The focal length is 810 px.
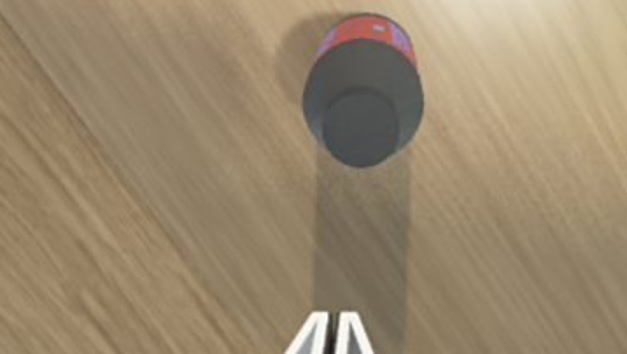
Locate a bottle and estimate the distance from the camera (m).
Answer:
[363,90], 0.311 m

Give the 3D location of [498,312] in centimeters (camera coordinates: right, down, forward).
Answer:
(11.3, 8.3, 48.8)

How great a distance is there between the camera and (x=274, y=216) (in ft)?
1.569

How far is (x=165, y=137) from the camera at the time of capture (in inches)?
18.41

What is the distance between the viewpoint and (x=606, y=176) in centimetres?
45.4

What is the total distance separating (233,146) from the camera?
1.529 ft

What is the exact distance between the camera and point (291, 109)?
0.456m

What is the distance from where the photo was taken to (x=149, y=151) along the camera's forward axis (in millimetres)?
471

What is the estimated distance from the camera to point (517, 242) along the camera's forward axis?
0.472m

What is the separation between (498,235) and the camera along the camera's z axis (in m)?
0.471
